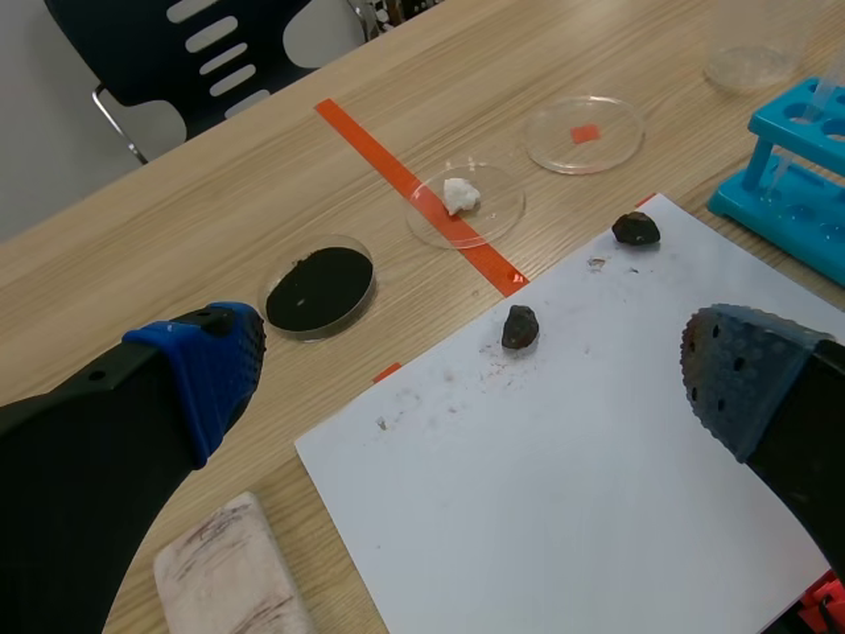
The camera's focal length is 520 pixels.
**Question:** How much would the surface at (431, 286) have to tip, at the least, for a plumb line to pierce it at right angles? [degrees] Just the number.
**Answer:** 0

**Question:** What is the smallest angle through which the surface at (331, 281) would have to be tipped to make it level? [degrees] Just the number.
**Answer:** 2

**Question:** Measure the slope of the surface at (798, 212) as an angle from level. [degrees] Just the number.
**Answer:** 16

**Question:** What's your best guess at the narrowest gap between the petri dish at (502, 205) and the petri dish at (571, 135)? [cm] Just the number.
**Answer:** 2.5

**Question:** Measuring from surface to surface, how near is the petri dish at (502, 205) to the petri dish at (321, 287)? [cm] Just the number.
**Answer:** 3.9

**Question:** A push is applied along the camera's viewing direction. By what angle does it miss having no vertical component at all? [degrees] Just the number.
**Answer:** 53

